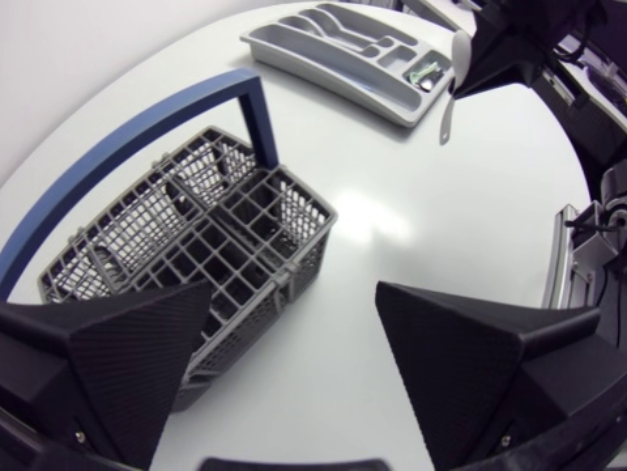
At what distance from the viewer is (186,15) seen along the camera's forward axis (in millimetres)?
536

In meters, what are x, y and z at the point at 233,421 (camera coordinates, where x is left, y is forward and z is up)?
(0.074, 0.240, -0.183)

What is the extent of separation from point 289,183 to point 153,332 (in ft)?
0.578

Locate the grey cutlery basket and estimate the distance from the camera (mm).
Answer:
(214, 224), 201 mm

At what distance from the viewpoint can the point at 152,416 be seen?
2.47 inches

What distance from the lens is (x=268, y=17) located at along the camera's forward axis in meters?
0.610

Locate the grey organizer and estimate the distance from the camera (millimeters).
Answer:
(337,59), 465 millimeters

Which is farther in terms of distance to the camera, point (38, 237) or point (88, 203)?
point (88, 203)

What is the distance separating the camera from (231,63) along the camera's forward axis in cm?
49.5

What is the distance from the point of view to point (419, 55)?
18.77 inches

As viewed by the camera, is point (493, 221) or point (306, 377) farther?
point (493, 221)

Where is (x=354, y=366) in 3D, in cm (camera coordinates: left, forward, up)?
(-4.2, 27.3, -13.1)

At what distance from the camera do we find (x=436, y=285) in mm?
315

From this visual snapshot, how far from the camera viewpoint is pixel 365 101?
1.383 ft

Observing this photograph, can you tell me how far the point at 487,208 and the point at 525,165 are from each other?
6.33 inches

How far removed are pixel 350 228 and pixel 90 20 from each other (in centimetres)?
63.3

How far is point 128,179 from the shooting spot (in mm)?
358

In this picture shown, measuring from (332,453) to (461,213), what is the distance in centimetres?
32.3

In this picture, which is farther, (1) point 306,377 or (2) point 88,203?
(2) point 88,203
